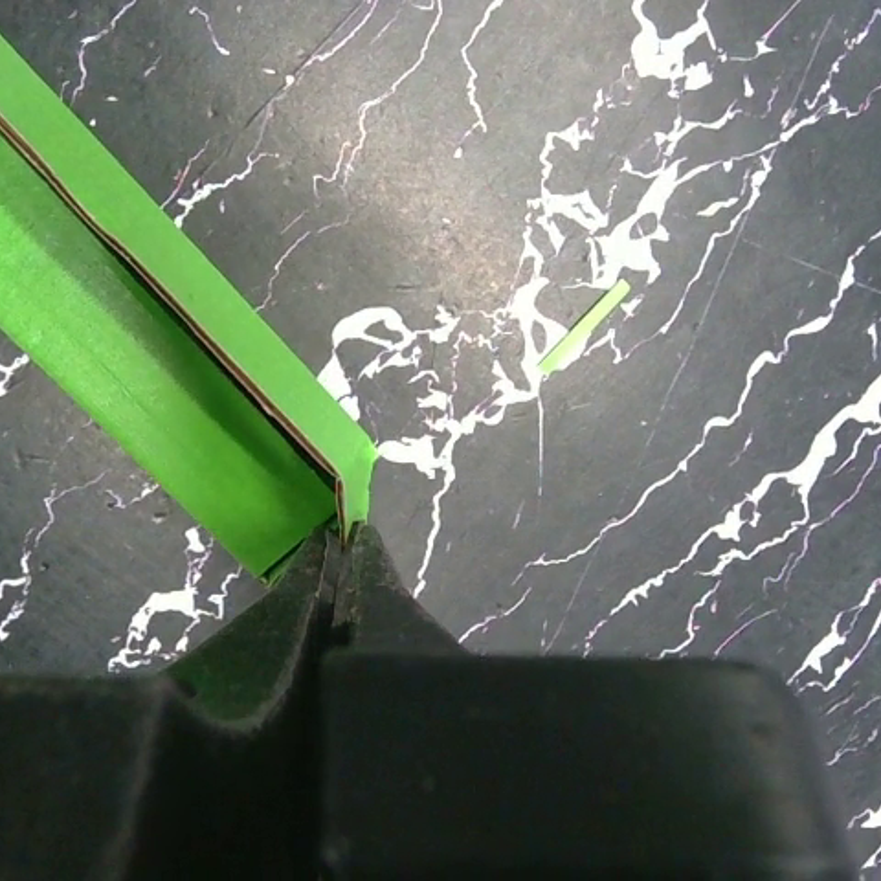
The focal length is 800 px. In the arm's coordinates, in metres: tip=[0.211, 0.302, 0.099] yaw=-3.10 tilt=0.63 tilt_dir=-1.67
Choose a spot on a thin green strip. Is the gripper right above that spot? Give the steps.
Thin green strip: at (557, 358)
Where the gripper would land: (321, 436)
Error right in the image ~ 0.069 m
Error up in the image ~ 0.021 m
Image right, in the arm's axes = (cos(yaw), sin(yaw)) = (cos(-3.10), sin(-3.10)) = (-0.999, -0.042)
Image up, in the arm's axes = (-sin(yaw), cos(yaw)) = (0.042, -0.999)
Move = error right * image right + error up * image up = 0.069 * (-0.999, -0.042) + 0.021 * (0.042, -0.999) = (-0.068, -0.024) m
Target = tip + move = (0.211, 0.302) + (-0.068, -0.024) = (0.143, 0.278) m
Distance to move = sqrt((-0.068)**2 + (-0.024)**2) = 0.072 m
Lined up (within 0.02 m)? 0.072 >= 0.02, so no
